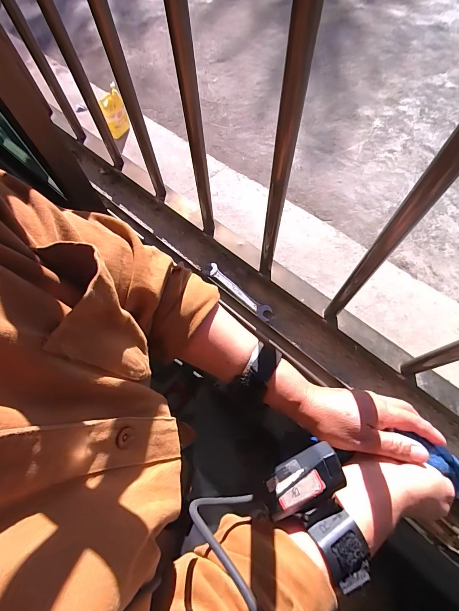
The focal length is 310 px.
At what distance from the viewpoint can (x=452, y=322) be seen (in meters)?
1.555

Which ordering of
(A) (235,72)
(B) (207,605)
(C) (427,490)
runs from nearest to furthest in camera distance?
(B) (207,605)
(C) (427,490)
(A) (235,72)

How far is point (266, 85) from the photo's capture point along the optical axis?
91.96 inches

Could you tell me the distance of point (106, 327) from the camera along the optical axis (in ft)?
0.677

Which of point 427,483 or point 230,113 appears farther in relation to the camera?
point 230,113

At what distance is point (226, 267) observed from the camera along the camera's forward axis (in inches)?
20.22

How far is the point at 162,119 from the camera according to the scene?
2.441 metres

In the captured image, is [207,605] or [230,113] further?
[230,113]

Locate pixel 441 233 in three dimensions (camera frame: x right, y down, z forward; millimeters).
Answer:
(1457, -501, 2130)

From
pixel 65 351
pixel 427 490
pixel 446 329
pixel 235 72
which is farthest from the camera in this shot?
pixel 235 72

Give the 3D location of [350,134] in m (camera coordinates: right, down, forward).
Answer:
(0.954, -1.363, 2.409)

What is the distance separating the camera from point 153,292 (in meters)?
0.285

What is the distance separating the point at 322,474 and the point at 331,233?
165.5 cm

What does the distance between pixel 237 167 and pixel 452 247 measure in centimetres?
157.5

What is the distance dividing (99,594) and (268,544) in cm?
14.9

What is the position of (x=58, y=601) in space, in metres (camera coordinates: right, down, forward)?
(-0.066, 0.113, 0.120)

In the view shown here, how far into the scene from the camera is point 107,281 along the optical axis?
0.630 ft

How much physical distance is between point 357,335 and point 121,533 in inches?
14.74

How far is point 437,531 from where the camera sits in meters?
0.361

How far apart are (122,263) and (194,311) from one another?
82 millimetres

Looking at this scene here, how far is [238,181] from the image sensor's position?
184.2cm

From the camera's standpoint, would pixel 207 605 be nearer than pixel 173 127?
Yes

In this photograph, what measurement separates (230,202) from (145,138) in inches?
57.06
